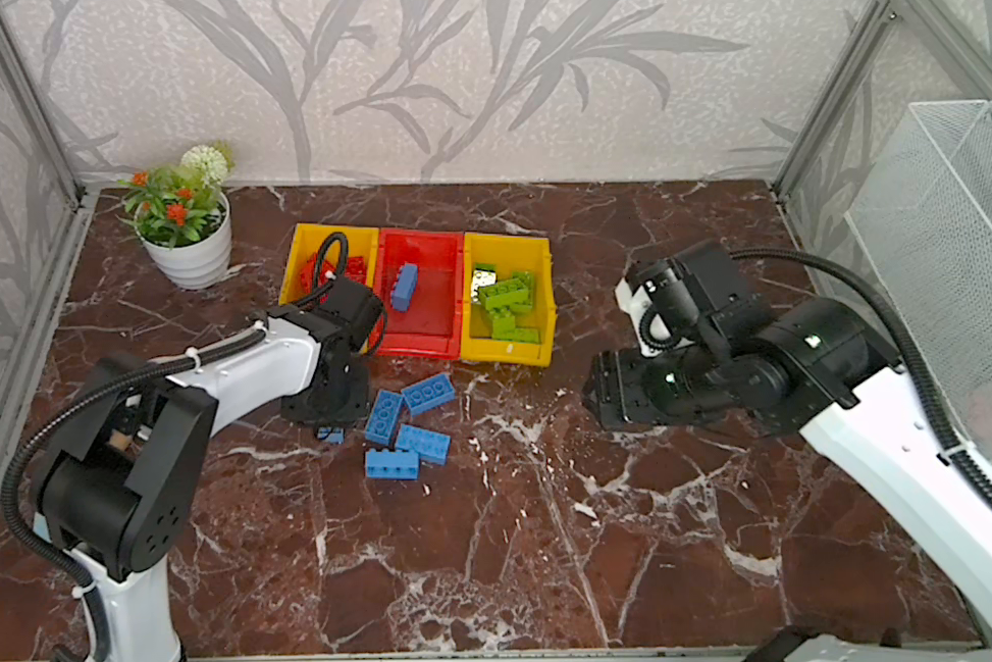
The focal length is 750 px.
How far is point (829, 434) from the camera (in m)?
0.478
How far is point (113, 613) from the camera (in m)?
0.557
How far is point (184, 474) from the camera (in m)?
0.506
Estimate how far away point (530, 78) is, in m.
1.122
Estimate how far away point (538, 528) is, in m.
0.879
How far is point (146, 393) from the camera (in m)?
0.541
